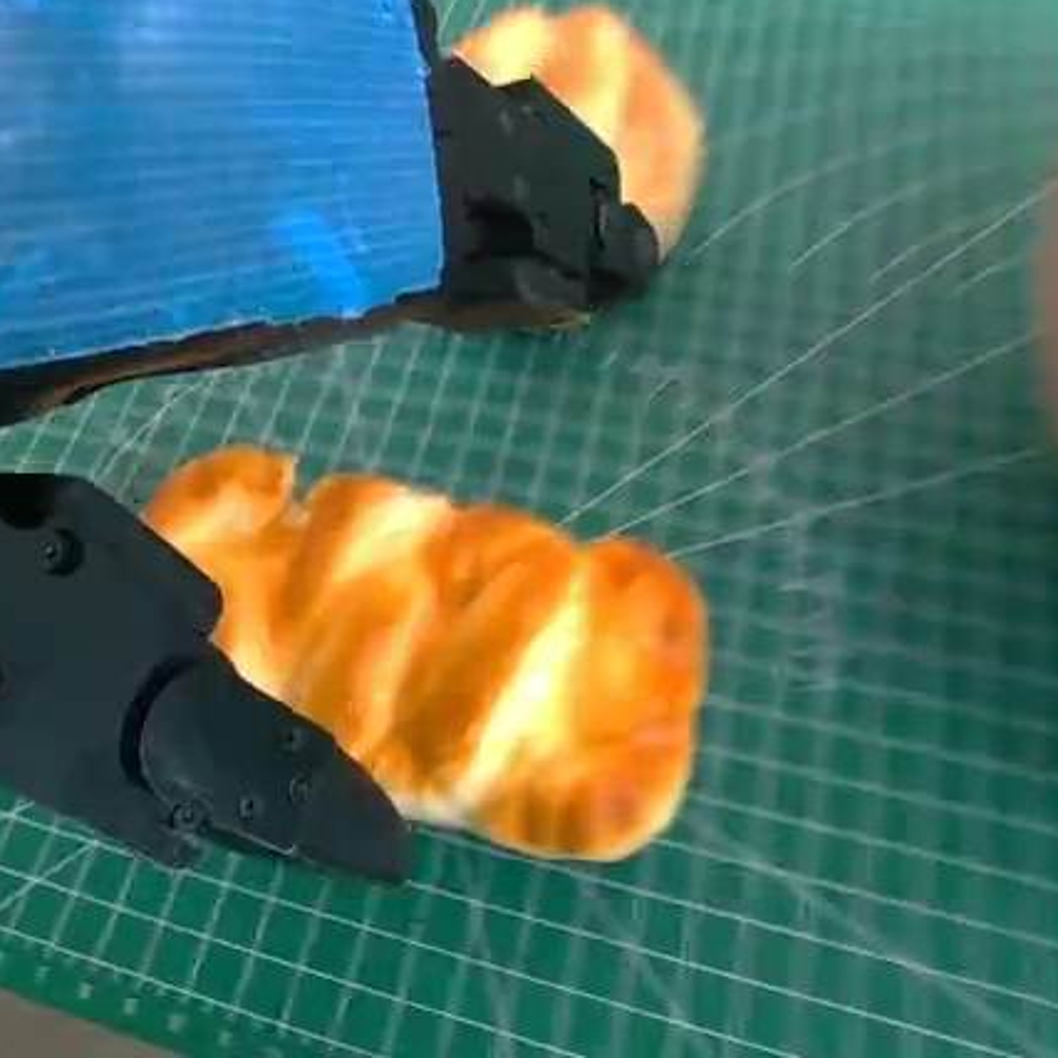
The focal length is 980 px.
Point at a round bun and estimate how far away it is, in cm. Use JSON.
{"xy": [613, 85], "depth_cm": 21.0}
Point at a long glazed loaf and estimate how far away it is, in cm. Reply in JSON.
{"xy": [467, 662], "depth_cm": 16.1}
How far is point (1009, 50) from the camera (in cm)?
28.2
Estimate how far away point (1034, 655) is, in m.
0.194
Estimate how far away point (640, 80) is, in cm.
21.2
